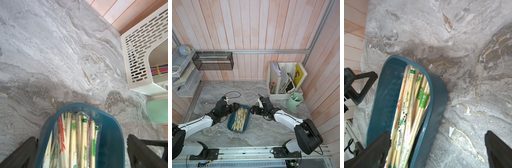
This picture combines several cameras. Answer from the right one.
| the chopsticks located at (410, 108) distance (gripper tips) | 137 mm |
